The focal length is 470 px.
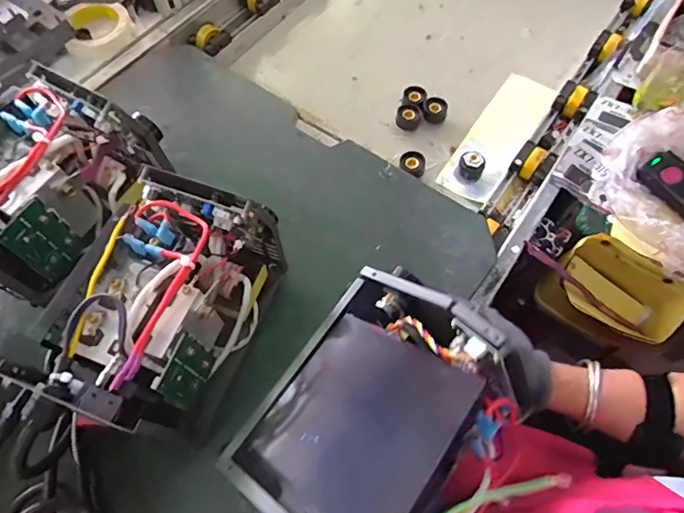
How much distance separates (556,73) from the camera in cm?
84.7

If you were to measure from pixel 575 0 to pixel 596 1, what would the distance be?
3.6 cm

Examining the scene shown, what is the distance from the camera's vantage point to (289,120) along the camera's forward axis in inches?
25.43

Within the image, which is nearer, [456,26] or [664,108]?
[664,108]

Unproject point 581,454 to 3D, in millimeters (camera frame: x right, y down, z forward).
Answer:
(272, 224, 522)

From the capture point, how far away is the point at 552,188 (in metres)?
0.59

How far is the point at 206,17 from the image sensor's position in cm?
78.4

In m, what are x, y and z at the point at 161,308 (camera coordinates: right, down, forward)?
(-0.137, 0.039, 0.357)

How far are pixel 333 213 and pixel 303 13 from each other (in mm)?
546

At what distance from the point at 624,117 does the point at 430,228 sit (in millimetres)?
345

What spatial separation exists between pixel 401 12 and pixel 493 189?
1.365 ft

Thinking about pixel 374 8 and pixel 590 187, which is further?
pixel 374 8

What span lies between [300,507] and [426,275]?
11.80 inches

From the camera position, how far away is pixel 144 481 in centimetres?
43.6

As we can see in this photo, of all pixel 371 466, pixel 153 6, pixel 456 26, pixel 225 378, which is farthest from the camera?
pixel 456 26

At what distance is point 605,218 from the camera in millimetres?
574

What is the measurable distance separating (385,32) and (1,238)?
2.271 ft

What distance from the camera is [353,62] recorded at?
815 millimetres

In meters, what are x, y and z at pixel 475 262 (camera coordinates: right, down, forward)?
(0.158, 0.007, 0.545)

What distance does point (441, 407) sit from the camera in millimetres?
319

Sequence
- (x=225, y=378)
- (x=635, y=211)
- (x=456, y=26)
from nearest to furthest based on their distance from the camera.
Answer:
(x=225, y=378) < (x=635, y=211) < (x=456, y=26)

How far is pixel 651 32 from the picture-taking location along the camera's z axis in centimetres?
70.4
